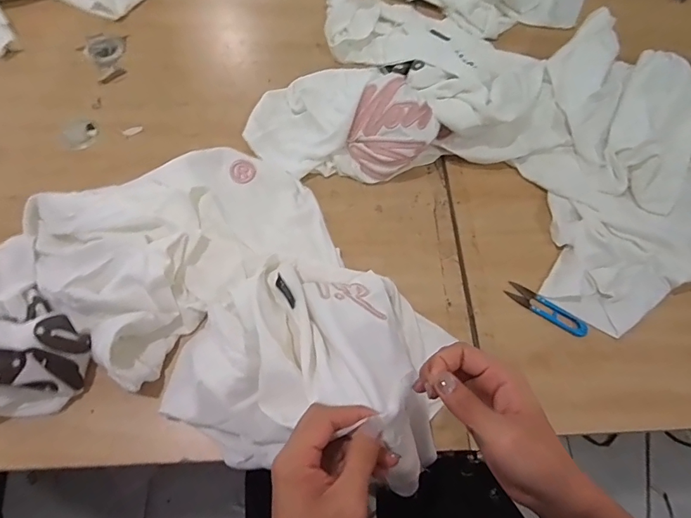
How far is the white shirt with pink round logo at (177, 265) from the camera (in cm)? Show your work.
Edges: (57, 307), (282, 169)
Physical span: about 36.9 cm
Span in the image = sqrt((282 - 57)^2 + (307 - 169)^2) = 264 px
Focal length: about 440 px
Depth = focal length * physical span / span in the image = 440 * 36.9 / 264 = 61.5 cm
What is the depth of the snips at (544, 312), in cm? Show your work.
Edges: (508, 282), (588, 329)
Physical span: about 13.4 cm
Span in the image = sqrt((588 - 508)^2 + (329 - 282)^2) = 93 px
Depth = focal length * physical span / span in the image = 440 * 13.4 / 93 = 63.4 cm
